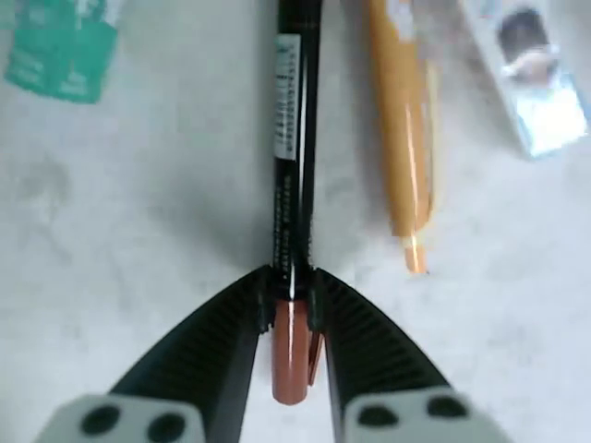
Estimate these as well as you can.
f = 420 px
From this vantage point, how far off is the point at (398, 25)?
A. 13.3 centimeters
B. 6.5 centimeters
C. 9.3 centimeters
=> C. 9.3 centimeters
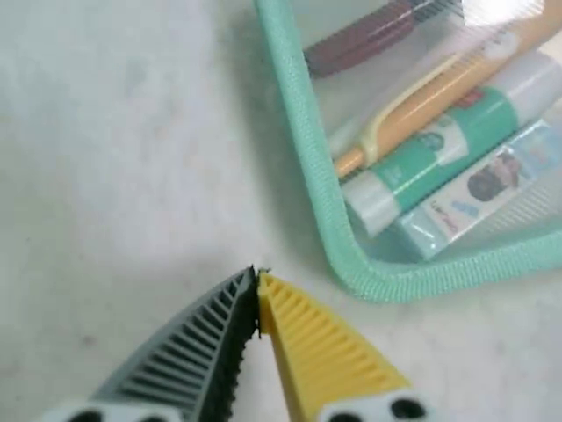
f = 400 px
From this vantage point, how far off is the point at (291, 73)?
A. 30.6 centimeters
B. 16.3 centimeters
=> B. 16.3 centimeters
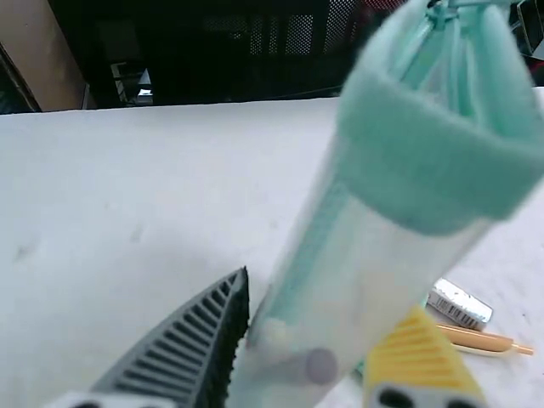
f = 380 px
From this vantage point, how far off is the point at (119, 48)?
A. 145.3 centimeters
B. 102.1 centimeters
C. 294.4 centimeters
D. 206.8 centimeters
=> A. 145.3 centimeters
